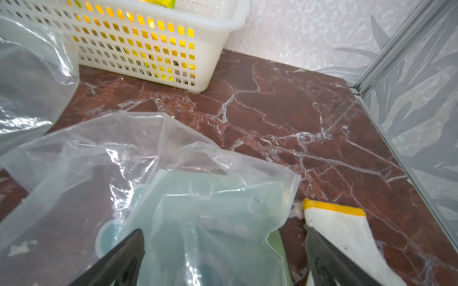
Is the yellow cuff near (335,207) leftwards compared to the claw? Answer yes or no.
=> no
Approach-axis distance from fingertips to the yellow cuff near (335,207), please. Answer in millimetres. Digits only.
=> 62
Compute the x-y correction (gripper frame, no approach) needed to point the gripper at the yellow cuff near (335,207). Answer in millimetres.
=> right by 117, down by 44
